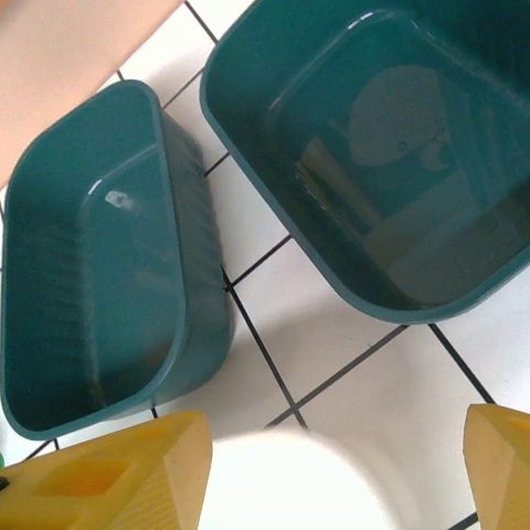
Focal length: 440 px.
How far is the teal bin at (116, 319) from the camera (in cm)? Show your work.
True size ≈ 16.6 cm
Edges: (4, 272), (218, 240)
Size in the image = √((218 - 4)² + (272 - 240)²) = 216 px
Distance from the camera = focal length · true size / size in the image = 440 · 16.6 / 216 = 33.8 cm
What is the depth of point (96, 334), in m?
0.357
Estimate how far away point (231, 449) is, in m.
0.284
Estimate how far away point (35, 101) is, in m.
0.433
